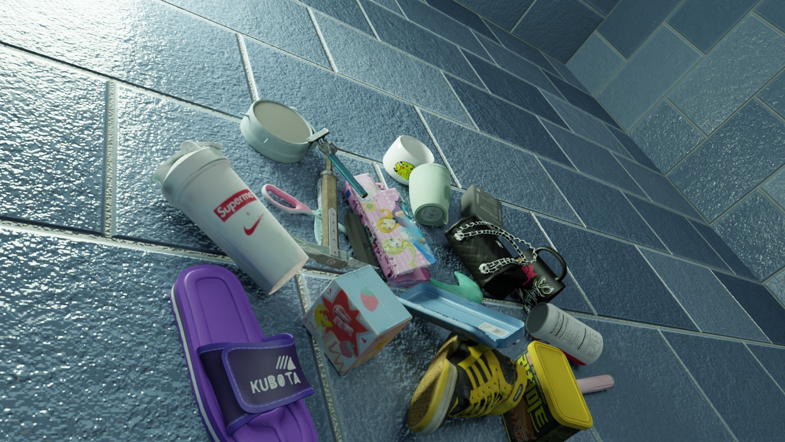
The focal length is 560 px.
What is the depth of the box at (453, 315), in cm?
80.2
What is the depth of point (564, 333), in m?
0.999
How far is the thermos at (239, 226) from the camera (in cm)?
74.1
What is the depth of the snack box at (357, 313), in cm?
72.9
